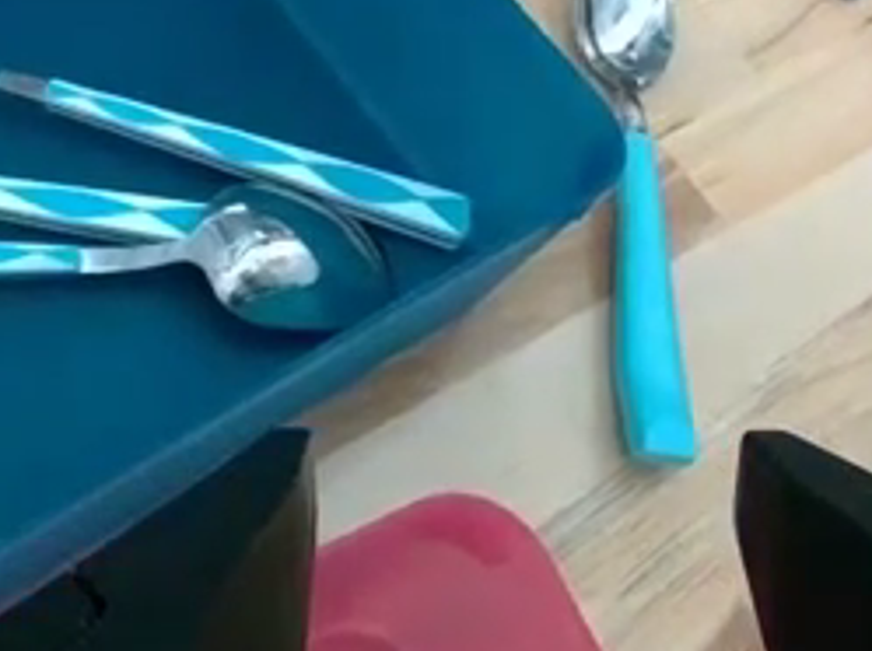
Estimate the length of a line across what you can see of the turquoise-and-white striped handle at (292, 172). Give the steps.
Actual span ~ 12.1 cm
Edges: (38, 97), (468, 225)
Apparent span = sqrt((468 - 38)**2 + (225 - 97)**2) = 449 px
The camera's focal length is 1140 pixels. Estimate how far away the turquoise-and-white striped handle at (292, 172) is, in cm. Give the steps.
Distance from the camera = focal length * actual span / apparent span = 1140 * 12.1 / 449 = 30.7 cm
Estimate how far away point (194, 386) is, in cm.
28.4
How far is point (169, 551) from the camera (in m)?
0.077
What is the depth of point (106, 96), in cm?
30.5
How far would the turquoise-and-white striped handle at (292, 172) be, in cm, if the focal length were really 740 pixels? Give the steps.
Distance from the camera = focal length * actual span / apparent span = 740 * 12.1 / 449 = 19.9 cm
